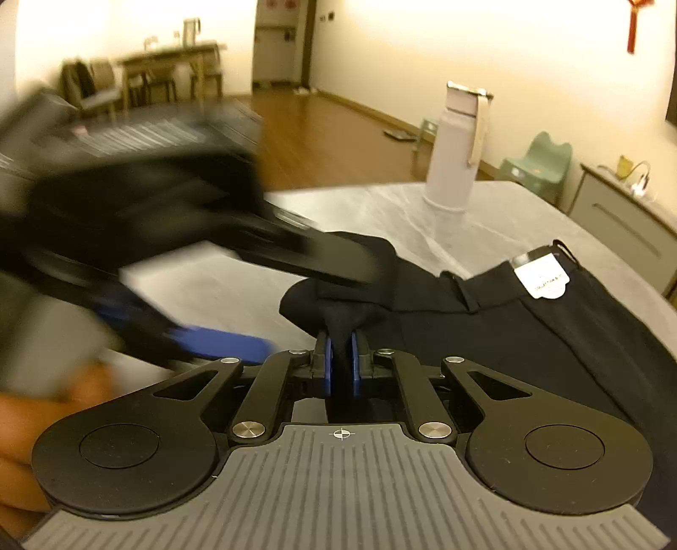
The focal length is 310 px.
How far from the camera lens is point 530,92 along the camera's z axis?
1.436 metres

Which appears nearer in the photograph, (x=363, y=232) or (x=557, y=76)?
(x=363, y=232)

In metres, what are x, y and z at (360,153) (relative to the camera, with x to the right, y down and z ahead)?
(0.098, -0.788, 2.036)

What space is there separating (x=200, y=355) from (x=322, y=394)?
9.7cm

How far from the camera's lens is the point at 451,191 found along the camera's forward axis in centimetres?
38.1

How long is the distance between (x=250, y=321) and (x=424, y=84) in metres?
2.654

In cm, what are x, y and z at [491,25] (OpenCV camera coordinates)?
(98.7, -165.8, 147.5)

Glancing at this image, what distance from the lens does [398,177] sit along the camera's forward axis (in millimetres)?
1761

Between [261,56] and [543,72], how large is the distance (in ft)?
13.647

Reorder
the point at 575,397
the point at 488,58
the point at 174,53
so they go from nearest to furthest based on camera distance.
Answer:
1. the point at 575,397
2. the point at 488,58
3. the point at 174,53

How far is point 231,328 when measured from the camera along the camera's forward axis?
0.758 feet

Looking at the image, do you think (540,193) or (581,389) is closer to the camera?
(581,389)

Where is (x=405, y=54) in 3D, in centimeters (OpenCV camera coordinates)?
(54.1, -195.5, 233.3)

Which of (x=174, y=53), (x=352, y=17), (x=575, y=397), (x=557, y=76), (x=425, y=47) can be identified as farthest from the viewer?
(x=352, y=17)

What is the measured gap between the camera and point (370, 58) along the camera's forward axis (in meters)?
2.807

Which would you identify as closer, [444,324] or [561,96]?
[444,324]

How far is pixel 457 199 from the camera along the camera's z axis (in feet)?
1.272

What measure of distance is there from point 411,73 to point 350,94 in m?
1.152

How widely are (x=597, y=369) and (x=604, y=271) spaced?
0.241 meters

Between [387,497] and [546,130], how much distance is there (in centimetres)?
199.0

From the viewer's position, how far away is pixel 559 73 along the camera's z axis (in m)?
1.207

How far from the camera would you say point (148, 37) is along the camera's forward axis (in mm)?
2453

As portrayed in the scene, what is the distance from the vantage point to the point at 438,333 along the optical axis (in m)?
0.201
